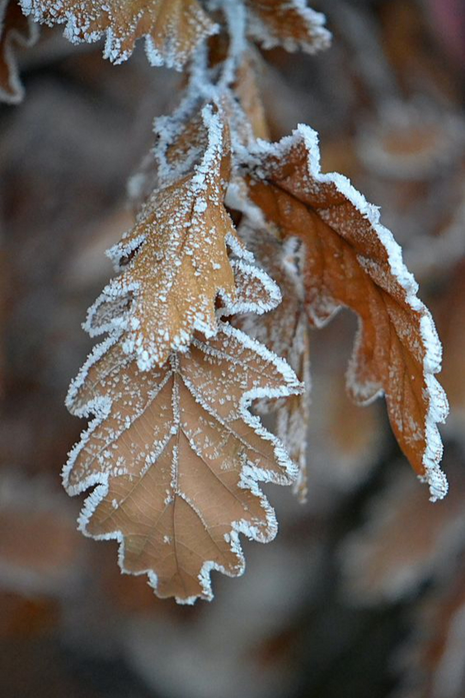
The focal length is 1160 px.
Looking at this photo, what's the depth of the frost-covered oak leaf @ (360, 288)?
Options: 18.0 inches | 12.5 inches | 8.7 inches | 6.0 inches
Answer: 8.7 inches
